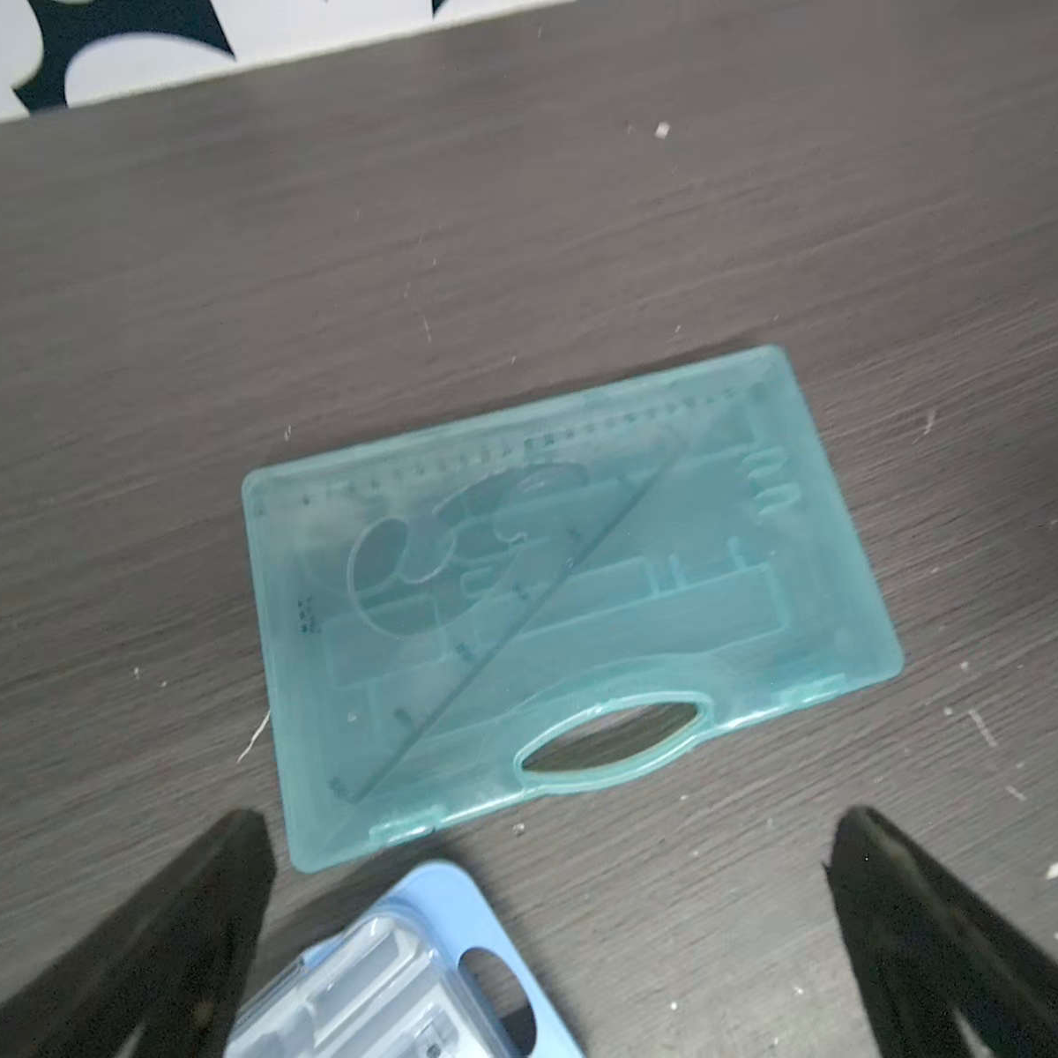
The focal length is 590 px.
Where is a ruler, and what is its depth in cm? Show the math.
Pixel: (503, 451)
Endpoints: (266, 677), (847, 509)
Apparent size = sqrt((847 - 266)**2 + (677 - 509)**2) = 605 px
True size ~ 27.7 cm
Depth = focal length * true size / apparent size = 590 * 27.7 / 605 = 27.0 cm
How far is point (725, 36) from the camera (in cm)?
37.7
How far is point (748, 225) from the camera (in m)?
0.335
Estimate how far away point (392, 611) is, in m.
0.261
